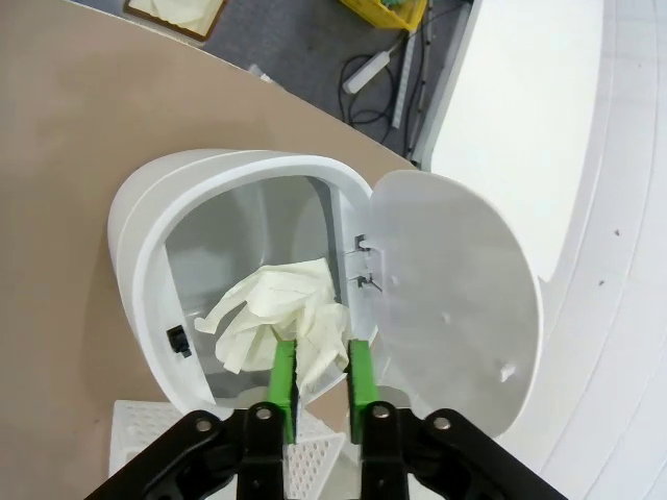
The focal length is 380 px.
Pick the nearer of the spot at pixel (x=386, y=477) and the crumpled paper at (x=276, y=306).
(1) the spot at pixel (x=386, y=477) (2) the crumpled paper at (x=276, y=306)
(1)
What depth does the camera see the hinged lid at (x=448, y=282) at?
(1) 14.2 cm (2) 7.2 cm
(1)
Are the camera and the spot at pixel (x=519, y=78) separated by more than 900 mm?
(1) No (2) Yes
(1)
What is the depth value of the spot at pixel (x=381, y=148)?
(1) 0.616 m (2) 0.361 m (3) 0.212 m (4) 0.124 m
(2)
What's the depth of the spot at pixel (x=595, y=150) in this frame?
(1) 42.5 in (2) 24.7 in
(1)
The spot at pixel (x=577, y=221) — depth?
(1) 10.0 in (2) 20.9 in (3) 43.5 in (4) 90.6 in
(3)
